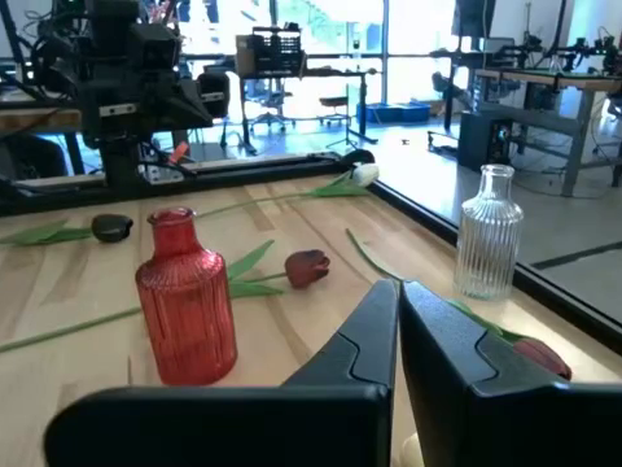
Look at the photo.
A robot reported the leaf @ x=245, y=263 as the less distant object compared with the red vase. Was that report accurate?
no

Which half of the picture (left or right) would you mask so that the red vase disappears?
left

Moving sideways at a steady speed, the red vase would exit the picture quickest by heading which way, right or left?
left

